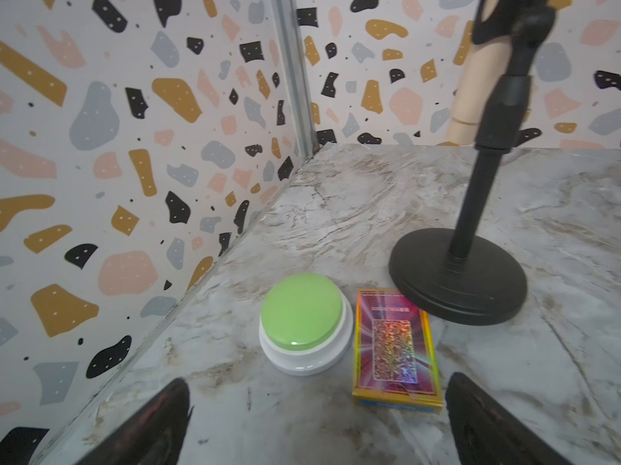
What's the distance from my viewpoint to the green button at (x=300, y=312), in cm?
It's 21.4cm away.
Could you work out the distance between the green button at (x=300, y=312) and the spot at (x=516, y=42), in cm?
About 21.7cm.
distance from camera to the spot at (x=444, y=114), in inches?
The depth is 17.8in.
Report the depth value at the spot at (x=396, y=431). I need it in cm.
Roughly 17.0cm from the viewpoint.
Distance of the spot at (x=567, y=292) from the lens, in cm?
I'd estimate 21.9cm.
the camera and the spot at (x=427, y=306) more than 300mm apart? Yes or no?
no
